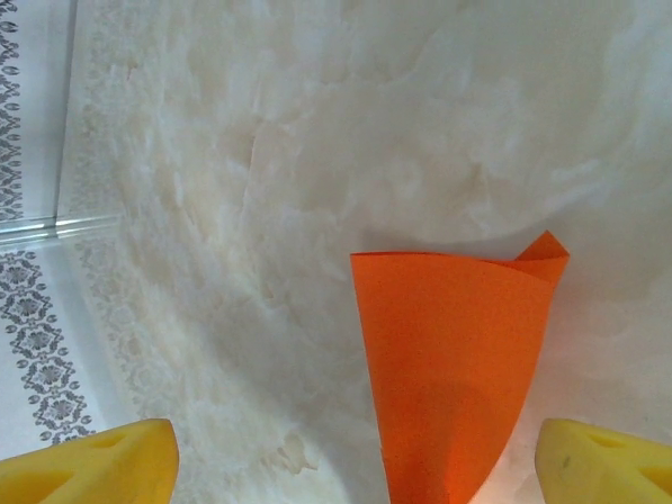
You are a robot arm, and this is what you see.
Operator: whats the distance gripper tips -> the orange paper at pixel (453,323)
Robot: 78 millimeters
